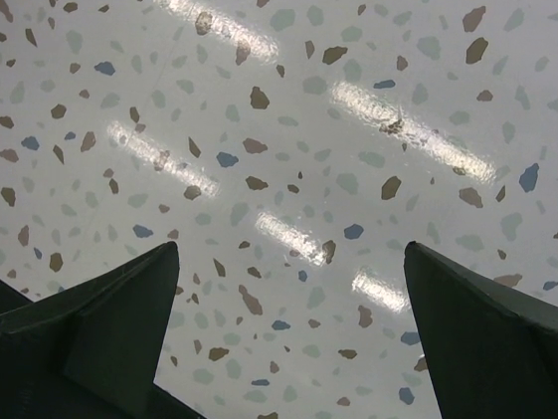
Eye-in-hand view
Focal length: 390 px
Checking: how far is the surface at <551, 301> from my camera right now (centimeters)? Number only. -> 29.3
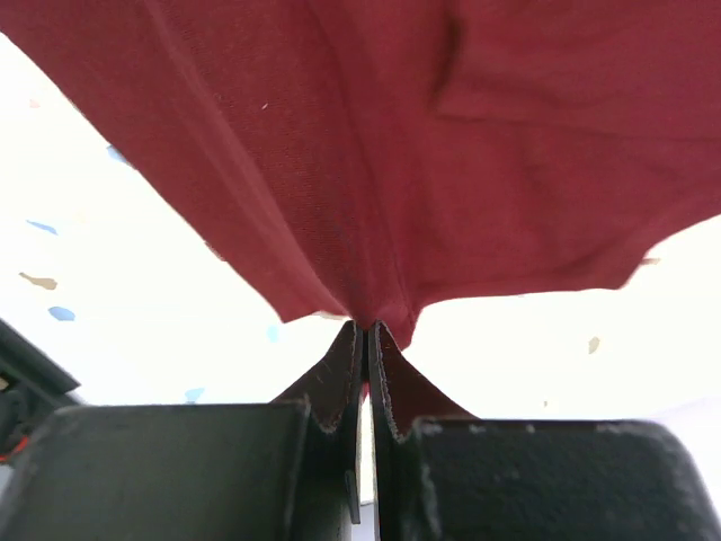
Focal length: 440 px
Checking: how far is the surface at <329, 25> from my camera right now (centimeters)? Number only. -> 16.0
